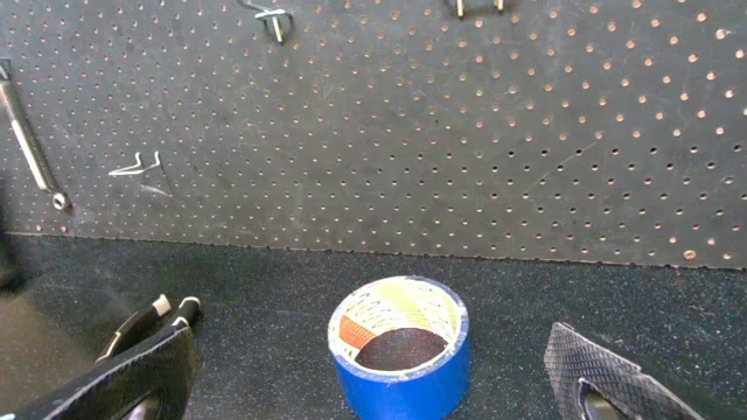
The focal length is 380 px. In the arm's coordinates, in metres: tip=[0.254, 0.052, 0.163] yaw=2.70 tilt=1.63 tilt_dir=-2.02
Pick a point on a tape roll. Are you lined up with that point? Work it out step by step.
Tape roll: at (400, 302)
Where the gripper would land, going straight down: below the picture
Gap right in the picture ≈ -0.006 m
Gap up in the picture ≈ 0.140 m
Picture right, in the arm's axes = (cos(yaw), sin(yaw)) = (cos(2.70), sin(2.70)) = (-0.904, 0.427)
Picture up, in the arm's axes = (-sin(yaw), cos(yaw)) = (-0.427, -0.904)
Move = gap right · picture right + gap up · picture up = -0.006 · (-0.904, 0.427) + 0.140 · (-0.427, -0.904) = (-0.054, -0.129) m
Goal = tip + move = (0.254, 0.052) + (-0.054, -0.129) = (0.200, -0.077) m
Length of the move = √((-0.054)² + (-0.129)²) = 0.140 m
Lined up (within 0.02 m)? 0.140 ≥ 0.02, so no
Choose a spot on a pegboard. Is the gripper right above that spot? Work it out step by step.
Pegboard: at (519, 133)
Where the gripper would land, going straight down: below the picture
Gap right in the picture ≈ 0.098 m
Gap up in the picture ≈ 0.235 m
Picture right, in the arm's axes = (cos(yaw), sin(yaw)) = (cos(2.70), sin(2.70)) = (-0.904, 0.427)
Picture up, in the arm's axes = (-sin(yaw), cos(yaw)) = (-0.427, -0.904)
Move = gap right · picture right + gap up · picture up = 0.098 · (-0.904, 0.427) + 0.235 · (-0.427, -0.904) = (-0.189, -0.171) m
Goal = tip + move = (0.254, 0.052) + (-0.189, -0.171) = (0.065, -0.119) m
Length of the move = √((-0.189)² + (-0.171)²) = 0.255 m
Lined up (within 0.02 m)? 0.255 ≥ 0.02, so no
